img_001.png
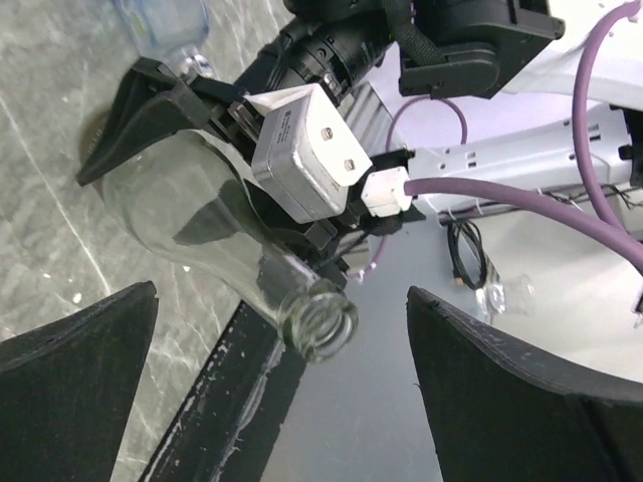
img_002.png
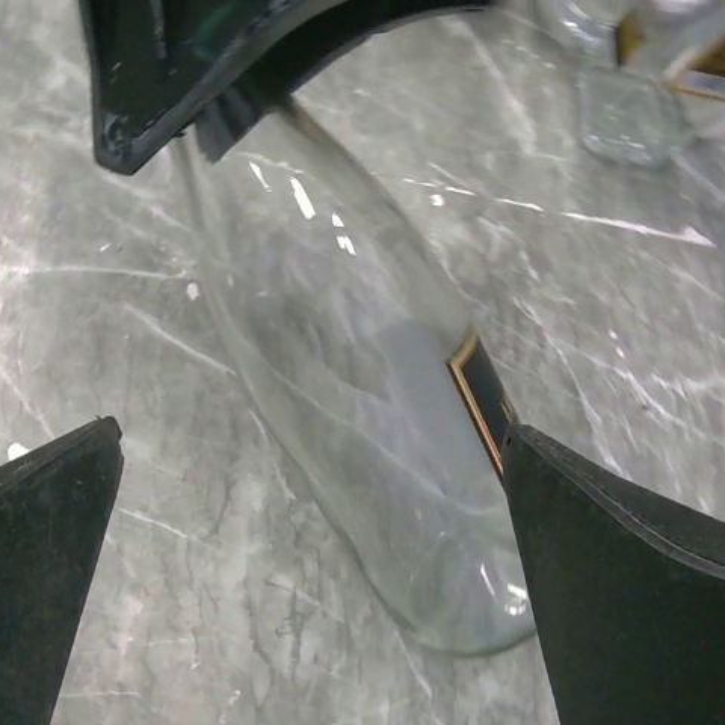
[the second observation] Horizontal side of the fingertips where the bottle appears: right
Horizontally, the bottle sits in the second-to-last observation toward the left.
